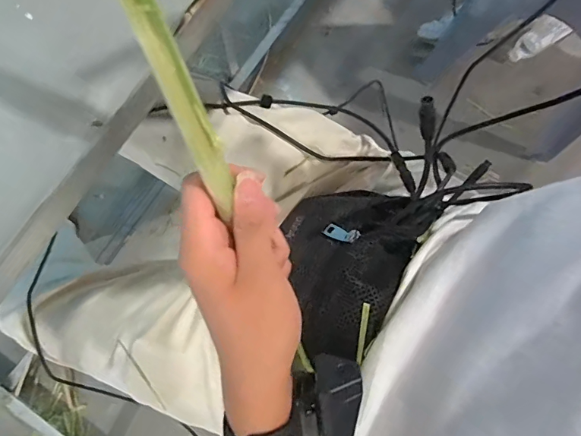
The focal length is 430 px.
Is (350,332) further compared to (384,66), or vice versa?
(384,66)

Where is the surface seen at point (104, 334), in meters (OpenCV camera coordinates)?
(-0.231, 0.144, 0.529)

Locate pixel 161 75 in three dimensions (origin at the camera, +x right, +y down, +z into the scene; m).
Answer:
(-0.067, -0.073, 0.221)

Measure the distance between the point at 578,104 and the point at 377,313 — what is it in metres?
0.959

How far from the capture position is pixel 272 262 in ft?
0.834

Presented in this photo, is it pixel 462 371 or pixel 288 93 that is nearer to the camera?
pixel 462 371

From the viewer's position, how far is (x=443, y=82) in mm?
1109

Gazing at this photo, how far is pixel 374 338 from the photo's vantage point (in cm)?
33.5

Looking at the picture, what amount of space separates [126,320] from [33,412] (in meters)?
0.687

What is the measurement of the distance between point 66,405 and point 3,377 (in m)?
0.153

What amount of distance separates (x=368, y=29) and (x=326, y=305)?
102.3 centimetres

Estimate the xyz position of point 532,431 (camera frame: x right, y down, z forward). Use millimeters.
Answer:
(105, 93, 190)

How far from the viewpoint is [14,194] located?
0.258m

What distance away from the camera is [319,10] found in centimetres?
117.9

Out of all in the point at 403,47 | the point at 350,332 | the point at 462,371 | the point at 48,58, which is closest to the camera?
the point at 462,371

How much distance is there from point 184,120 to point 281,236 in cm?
10.5

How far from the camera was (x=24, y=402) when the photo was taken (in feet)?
3.179

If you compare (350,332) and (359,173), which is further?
(359,173)

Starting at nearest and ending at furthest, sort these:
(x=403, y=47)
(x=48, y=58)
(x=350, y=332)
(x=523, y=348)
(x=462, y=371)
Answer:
(x=523, y=348)
(x=462, y=371)
(x=48, y=58)
(x=350, y=332)
(x=403, y=47)

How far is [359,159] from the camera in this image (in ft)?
1.642

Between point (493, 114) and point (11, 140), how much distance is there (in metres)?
1.128

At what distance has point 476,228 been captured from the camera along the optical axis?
0.318 metres

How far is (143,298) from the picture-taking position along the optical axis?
537mm
